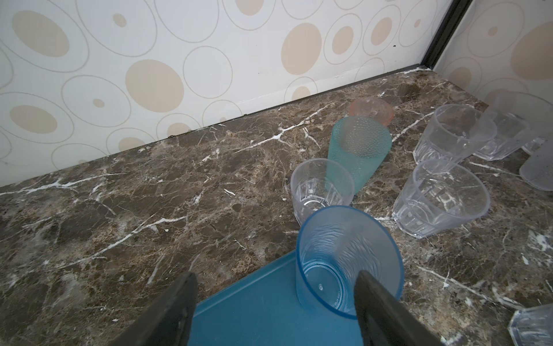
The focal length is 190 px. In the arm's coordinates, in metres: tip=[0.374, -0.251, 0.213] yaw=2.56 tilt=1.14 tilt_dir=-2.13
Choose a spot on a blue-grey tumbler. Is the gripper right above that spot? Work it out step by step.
Blue-grey tumbler: pixel (344, 257)
Where the gripper would land: (279, 318)
Error right in the picture ≈ 0.082 m
Error up in the picture ≈ 0.055 m
Picture right, in the arm's axes = (cos(yaw), sin(yaw)) = (cos(2.56), sin(2.56)) = (-0.836, 0.549)
Picture up, in the arm's axes = (-sin(yaw), cos(yaw)) = (-0.549, -0.836)
Move = error right * picture right + error up * picture up = 0.082 * (-0.836, 0.549) + 0.055 * (-0.549, -0.836) = (-0.099, -0.001) m
New position = tip + move = (0.374, -0.251) + (-0.099, -0.001) = (0.275, -0.252) m
Distance to move = sqrt((-0.099)^2 + (-0.001)^2) = 0.099 m
Lined up (within 0.02 m)? 0.099 >= 0.02, so no
